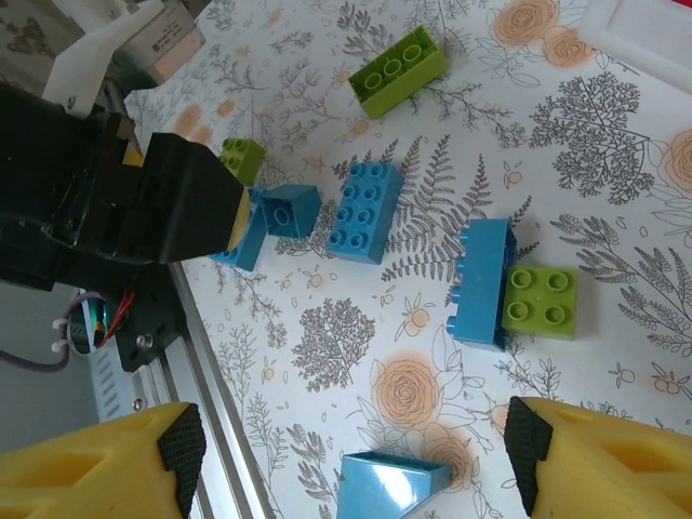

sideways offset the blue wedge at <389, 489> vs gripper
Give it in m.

My estimate is 0.018 meters right.

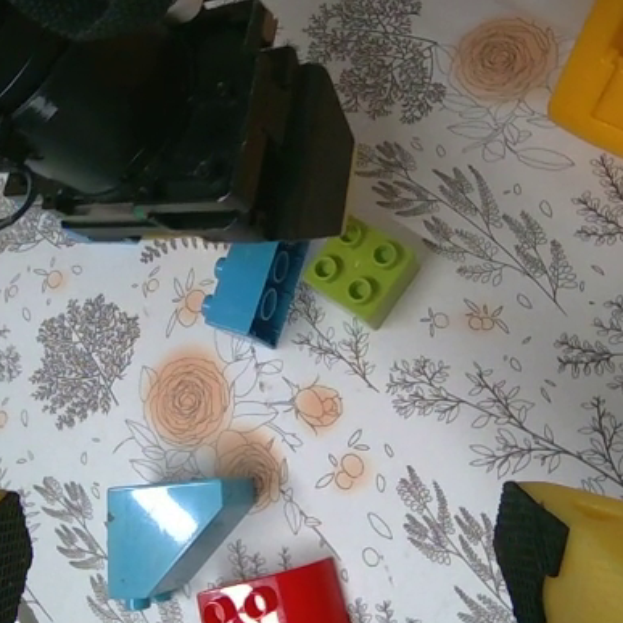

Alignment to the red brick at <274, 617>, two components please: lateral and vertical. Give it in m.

Slide 0.006 meters right and 0.124 meters down.

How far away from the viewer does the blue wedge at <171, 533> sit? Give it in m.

Approximately 0.222 meters.

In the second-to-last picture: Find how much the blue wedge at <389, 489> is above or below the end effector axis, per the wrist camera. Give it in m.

Shift 0.110 meters down to line up.

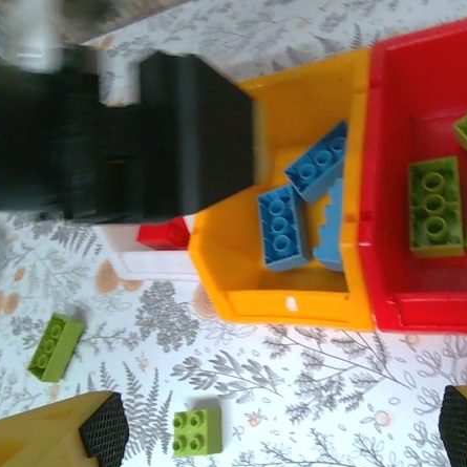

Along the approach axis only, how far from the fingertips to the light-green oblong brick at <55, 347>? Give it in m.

Estimated 0.261 meters.

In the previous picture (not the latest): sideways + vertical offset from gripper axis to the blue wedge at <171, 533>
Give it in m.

Approximately 0.030 meters left and 0.105 meters down.

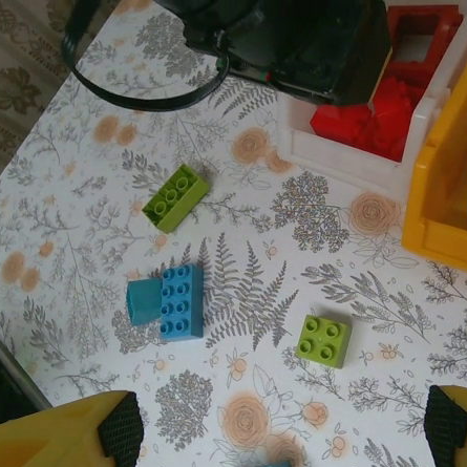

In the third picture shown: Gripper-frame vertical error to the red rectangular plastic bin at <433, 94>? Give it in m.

Offset is 0.050 meters up.

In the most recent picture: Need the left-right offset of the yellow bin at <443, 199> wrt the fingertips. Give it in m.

Approximately 0.121 meters right.

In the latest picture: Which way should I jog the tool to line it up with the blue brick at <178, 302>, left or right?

Left, no doubt.

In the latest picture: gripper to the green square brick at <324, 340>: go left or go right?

The answer is right.

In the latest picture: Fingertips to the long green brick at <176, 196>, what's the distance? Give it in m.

0.329 meters away.

